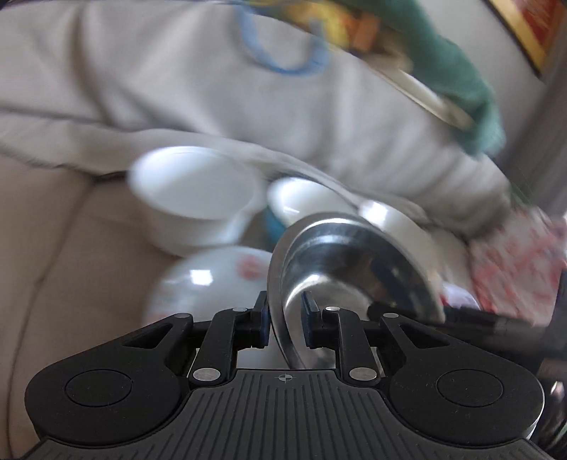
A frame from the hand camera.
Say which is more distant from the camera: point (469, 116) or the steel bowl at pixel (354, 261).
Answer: point (469, 116)
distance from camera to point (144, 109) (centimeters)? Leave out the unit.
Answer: 38.7
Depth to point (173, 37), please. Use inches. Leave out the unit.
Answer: 12.8
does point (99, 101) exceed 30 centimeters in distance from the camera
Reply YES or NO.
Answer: YES
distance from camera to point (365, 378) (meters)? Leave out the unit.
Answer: 0.059
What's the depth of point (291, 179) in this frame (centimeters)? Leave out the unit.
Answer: 35.7
